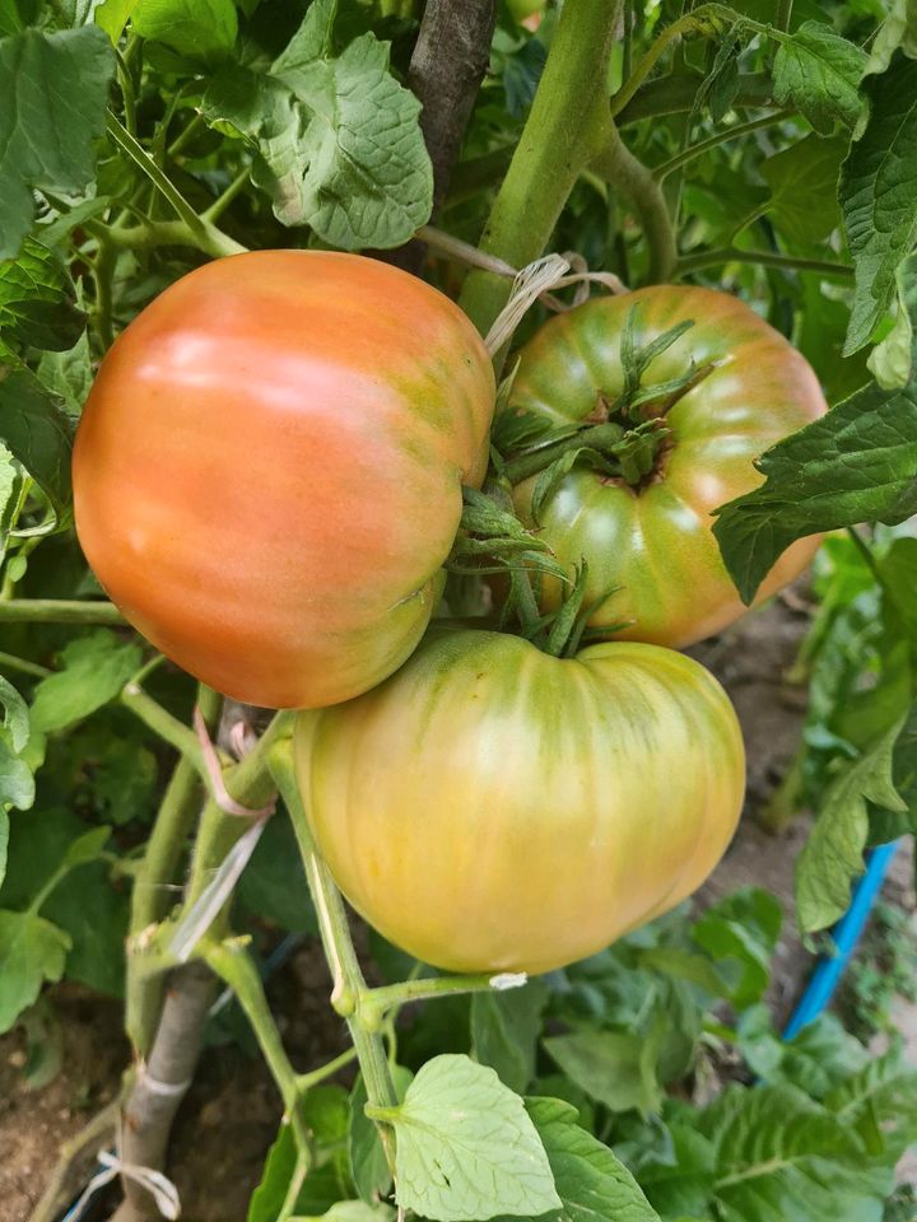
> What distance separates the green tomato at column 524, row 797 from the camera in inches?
11.6 in
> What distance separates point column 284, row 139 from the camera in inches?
11.6 in
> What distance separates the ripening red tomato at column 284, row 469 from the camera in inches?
10.5 in
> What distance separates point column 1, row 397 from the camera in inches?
11.3 in
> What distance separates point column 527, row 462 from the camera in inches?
13.1 in
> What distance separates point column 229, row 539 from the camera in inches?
10.6 in
